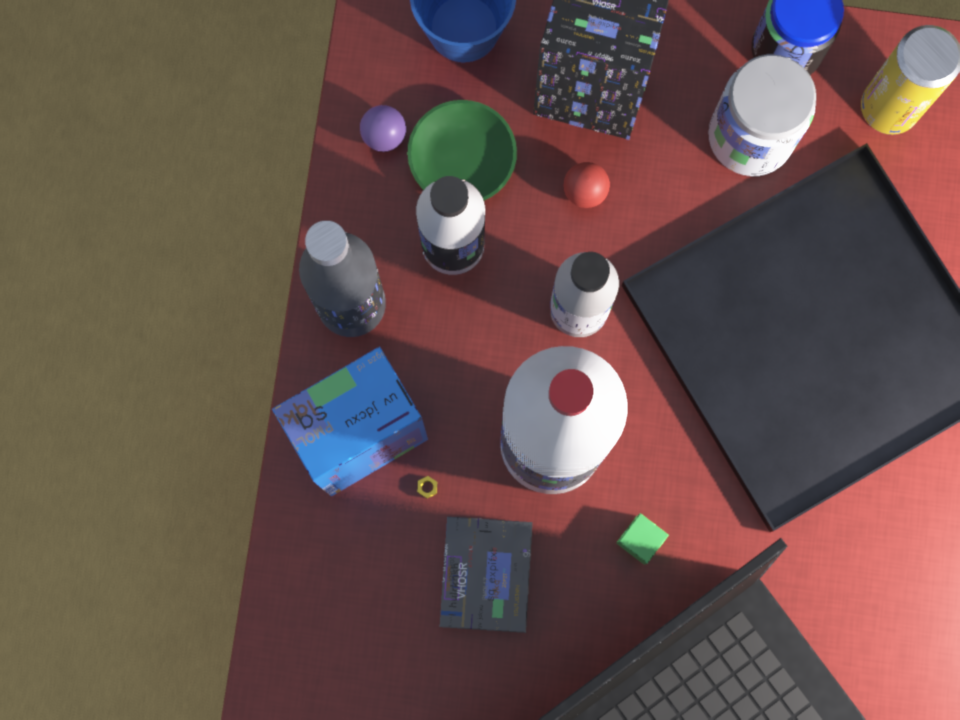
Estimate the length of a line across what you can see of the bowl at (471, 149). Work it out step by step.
Actual size ≈ 9.4 cm
Edges: (410, 138), (515, 157)
Apparent size = √((515 - 410)² + (157 - 138)²) = 107 px
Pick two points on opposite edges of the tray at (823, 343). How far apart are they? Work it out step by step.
Actual size ≈ 25.0 cm
Edges: (746, 211), (892, 461)
Apparent size = √((892 - 746)² + (461 - 211)²) = 290 px
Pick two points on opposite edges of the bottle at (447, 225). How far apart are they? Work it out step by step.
Actual size ≈ 5.3 cm
Edges: (418, 225), (484, 225)
Apparent size = 484 - 418 = 66 px
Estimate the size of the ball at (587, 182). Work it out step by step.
Actual size ≈ 3.8 cm
Edges: (570, 200), (602, 168)
Apparent size = √((602 - 570)² + (200 - 168)²) = 45 px
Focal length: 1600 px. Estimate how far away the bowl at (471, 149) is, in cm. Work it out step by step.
Distance from the camera = focal length × actual size / apparent size = 1600 × 9.4 / 107 = 140.6 cm
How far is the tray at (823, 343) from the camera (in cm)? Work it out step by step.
Distance from the camera = focal length × actual size / apparent size = 1600 × 25.0 / 290 = 137.9 cm
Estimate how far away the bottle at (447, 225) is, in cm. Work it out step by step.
Distance from the camera = focal length × actual size / apparent size = 1600 × 5.3 / 66 = 128.5 cm
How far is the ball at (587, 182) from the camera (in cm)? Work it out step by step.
Distance from the camera = focal length × actual size / apparent size = 1600 × 3.8 / 45 = 135.1 cm
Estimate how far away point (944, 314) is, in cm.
139.2
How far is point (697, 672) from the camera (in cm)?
133.4
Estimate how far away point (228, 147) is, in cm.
225.4
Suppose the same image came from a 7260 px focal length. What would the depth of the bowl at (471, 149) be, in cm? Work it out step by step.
Distance from the camera = focal length × actual size / apparent size = 7260 × 9.4 / 107 = 637.8 cm
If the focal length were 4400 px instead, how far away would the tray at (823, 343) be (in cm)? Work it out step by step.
Distance from the camera = focal length × actual size / apparent size = 4400 × 25.0 / 290 = 379.3 cm
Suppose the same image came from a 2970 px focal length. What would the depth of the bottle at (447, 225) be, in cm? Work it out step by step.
Distance from the camera = focal length × actual size / apparent size = 2970 × 5.3 / 66 = 238.5 cm
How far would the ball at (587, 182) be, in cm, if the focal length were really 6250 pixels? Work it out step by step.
Distance from the camera = focal length × actual size / apparent size = 6250 × 3.8 / 45 = 527.8 cm
